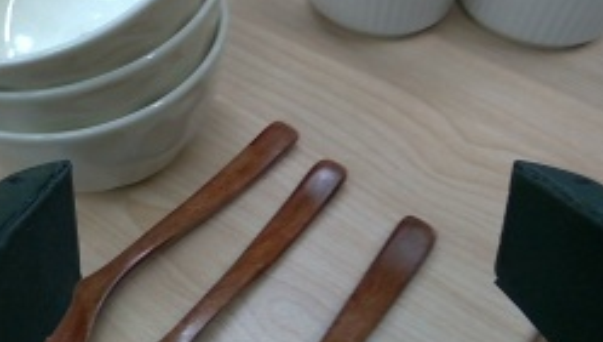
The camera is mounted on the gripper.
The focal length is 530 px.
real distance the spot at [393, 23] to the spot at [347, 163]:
0.090 m
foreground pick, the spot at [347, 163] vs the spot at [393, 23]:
the spot at [347, 163]
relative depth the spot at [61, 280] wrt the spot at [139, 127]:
-0.089 m
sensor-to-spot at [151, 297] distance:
0.198 m
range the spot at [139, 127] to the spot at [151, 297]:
0.068 m
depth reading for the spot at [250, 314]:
0.199 m
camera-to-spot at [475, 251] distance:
0.222 m
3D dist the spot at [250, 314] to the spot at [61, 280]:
0.121 m
